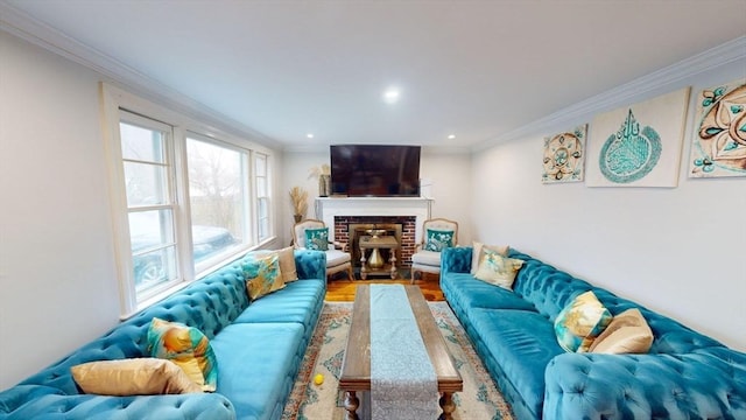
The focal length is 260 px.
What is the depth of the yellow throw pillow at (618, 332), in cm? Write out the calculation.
Edges: (593, 341), (653, 341)
Real size ≈ 34.0 cm
Apparent size = 653 − 593 = 60 px
Distance from the camera = focal length × real size / apparent size = 260 × 34.0 / 60 = 147.3 cm
